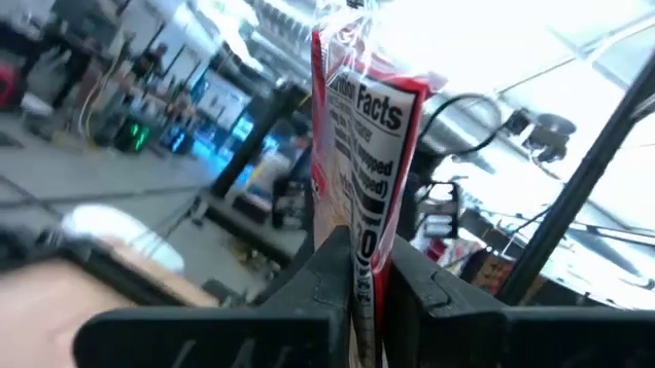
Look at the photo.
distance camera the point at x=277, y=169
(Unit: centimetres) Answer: around 126.2 centimetres
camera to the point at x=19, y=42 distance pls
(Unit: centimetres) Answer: around 333.7 centimetres
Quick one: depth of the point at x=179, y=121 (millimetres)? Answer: around 4875 millimetres
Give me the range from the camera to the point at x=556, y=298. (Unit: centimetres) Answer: around 328.5 centimetres
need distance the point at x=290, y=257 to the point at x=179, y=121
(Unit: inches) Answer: around 179.4 inches
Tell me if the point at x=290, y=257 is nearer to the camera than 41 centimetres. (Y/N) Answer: N
